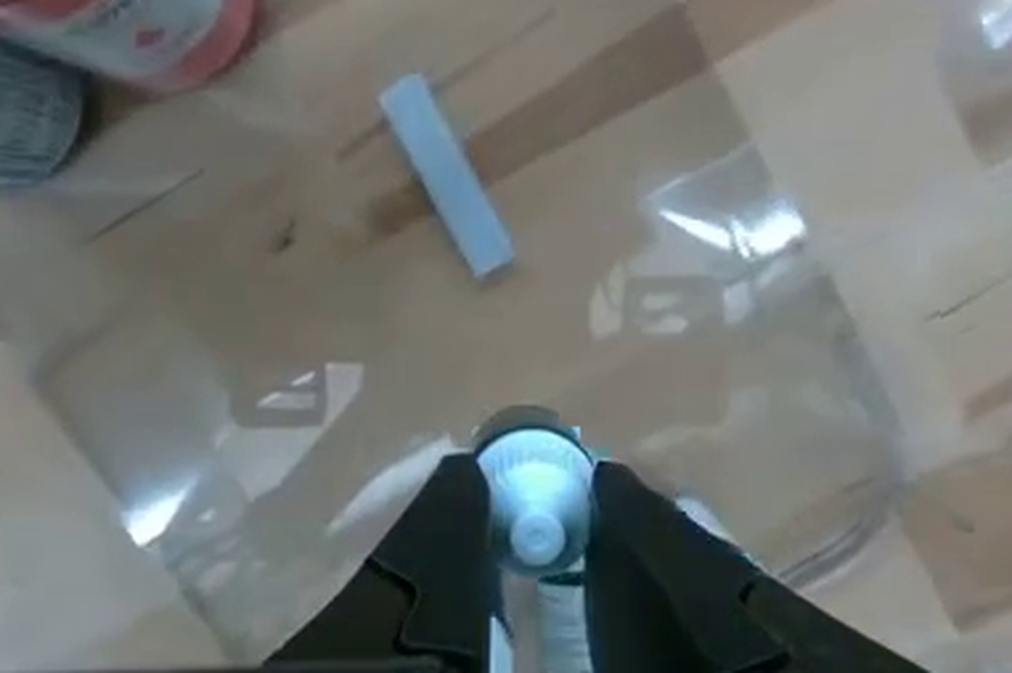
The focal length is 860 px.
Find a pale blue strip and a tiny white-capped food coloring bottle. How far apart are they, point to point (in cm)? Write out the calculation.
Pale blue strip: at (446, 176), depth ≈ 17.0 cm
Tiny white-capped food coloring bottle: at (536, 507), depth ≈ 9.3 cm
Offset in the image plane ≈ 5.4 cm
Depth offset = 17.0 - 9.3 = 7.7 cm
Distance = √(offset in the image plane² + depth offset²) = √(5.4² + 7.7²) = 9.4 cm
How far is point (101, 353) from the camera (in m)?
0.174
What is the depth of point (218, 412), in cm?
17.6
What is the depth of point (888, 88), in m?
0.170
